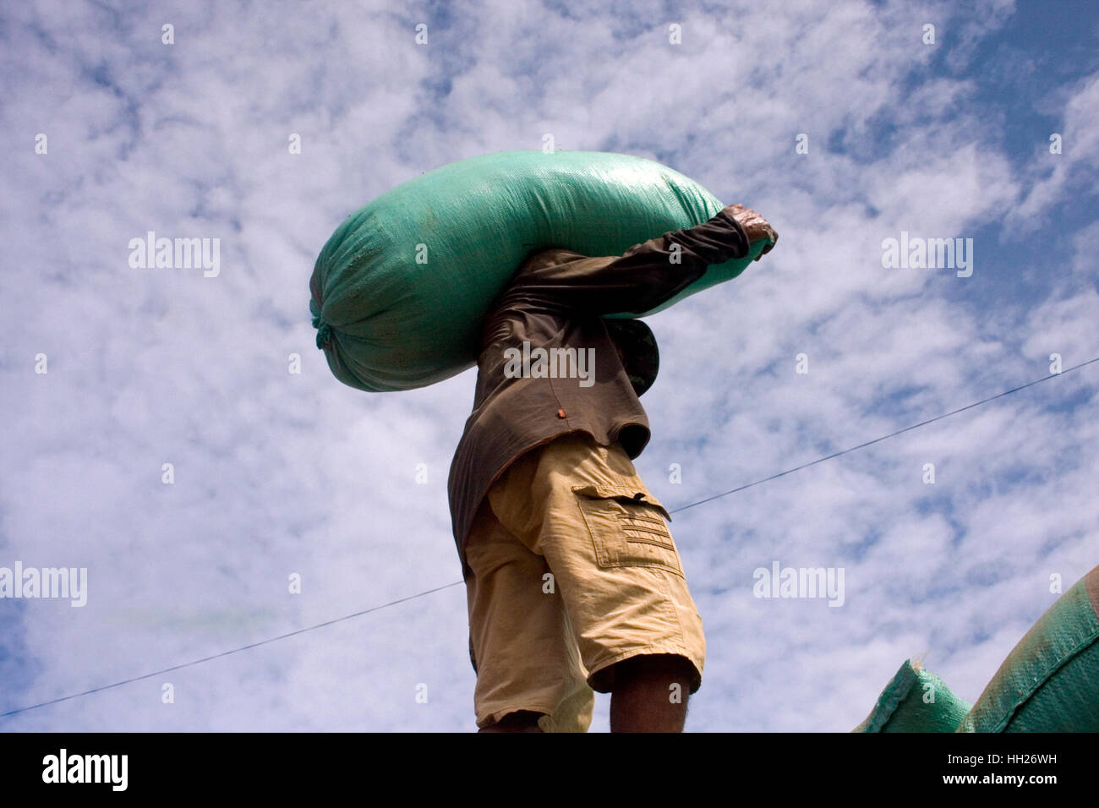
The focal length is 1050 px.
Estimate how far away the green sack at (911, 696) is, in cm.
254.7
